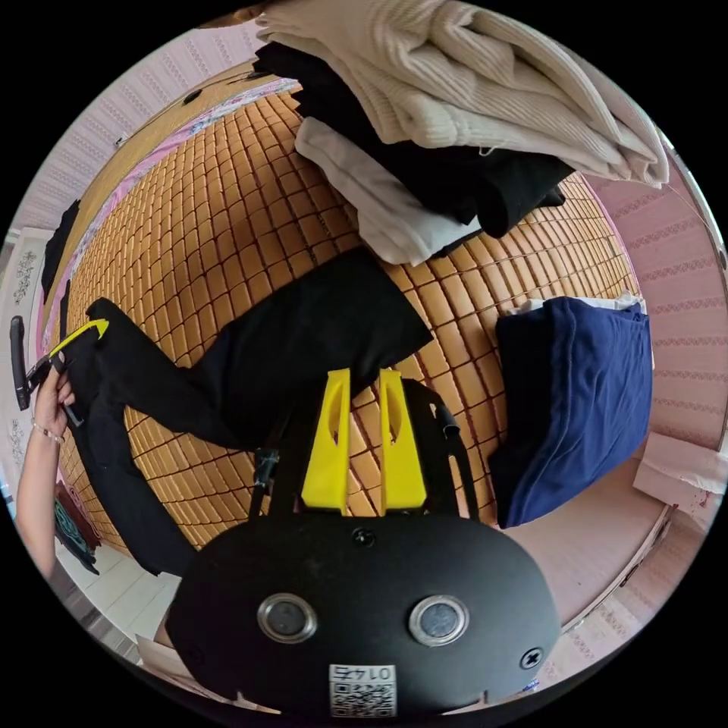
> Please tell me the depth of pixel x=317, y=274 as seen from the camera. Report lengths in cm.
17.3 cm
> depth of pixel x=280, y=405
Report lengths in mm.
172 mm
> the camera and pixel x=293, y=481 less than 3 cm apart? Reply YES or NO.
NO
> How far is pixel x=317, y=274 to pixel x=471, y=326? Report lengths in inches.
5.6 in
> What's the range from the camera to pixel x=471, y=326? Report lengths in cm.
17.2 cm
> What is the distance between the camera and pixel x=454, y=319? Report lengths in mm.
173 mm
